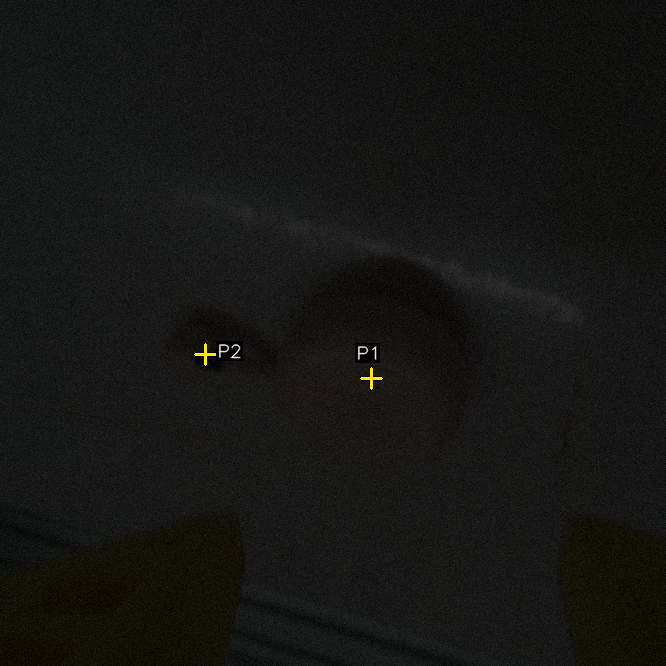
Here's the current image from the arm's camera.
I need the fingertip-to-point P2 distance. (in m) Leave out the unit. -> 0.083
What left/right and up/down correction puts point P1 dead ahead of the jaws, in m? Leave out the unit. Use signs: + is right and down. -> (-0.007, -0.005)
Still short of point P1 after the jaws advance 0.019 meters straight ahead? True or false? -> True.
